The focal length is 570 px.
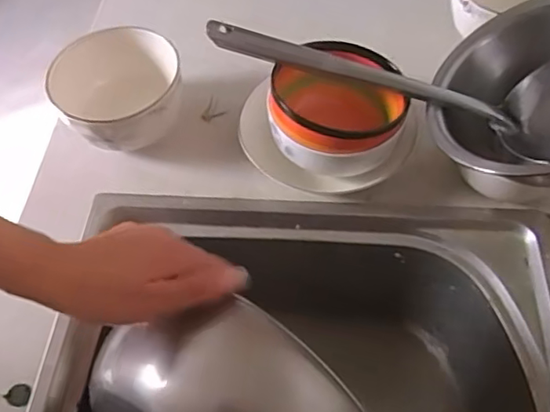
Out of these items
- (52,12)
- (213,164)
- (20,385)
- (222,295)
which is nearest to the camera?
(222,295)

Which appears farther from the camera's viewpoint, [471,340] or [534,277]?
[471,340]

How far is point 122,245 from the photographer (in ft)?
1.270

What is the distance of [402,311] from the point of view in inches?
24.49

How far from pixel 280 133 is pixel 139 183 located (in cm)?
15.2

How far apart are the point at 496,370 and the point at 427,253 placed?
163mm

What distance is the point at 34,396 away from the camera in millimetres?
458

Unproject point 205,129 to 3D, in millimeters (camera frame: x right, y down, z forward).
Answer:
(-74, -81, 607)

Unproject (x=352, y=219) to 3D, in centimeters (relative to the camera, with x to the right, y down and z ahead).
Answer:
(7.3, 1.2, 53.6)

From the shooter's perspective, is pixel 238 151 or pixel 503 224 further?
pixel 238 151

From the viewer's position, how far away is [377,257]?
55.1cm

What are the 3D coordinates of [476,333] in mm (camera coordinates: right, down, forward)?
(210, 133, 601)

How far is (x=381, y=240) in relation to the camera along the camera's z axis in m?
0.537

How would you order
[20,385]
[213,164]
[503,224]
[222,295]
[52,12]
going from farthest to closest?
[52,12] → [213,164] → [503,224] → [20,385] → [222,295]

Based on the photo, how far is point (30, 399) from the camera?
0.457 meters

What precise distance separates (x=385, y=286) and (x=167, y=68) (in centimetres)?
31.9

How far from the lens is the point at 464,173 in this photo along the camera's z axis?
52.1cm

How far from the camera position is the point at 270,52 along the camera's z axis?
506 millimetres

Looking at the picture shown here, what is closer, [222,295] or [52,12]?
[222,295]

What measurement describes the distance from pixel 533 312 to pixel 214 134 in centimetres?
34.7

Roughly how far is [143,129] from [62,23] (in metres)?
1.751

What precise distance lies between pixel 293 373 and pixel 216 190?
0.236 meters

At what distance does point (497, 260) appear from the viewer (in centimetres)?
51.3
